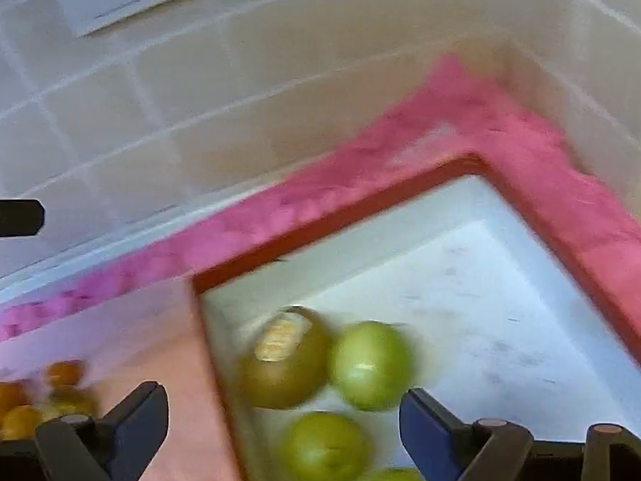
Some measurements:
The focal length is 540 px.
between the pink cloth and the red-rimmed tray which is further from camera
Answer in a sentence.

Between the pink cloth and the red-rimmed tray, the object deeper in the scene is the pink cloth.

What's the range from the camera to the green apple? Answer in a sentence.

In camera coordinates, the green apple has a depth of 294 mm.

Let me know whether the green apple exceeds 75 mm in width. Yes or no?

No

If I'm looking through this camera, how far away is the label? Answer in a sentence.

Along the camera's viewing axis, the label is 314 mm out.

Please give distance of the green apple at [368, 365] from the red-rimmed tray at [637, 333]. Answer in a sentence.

Going straight from the green apple to the red-rimmed tray covers 150 mm.

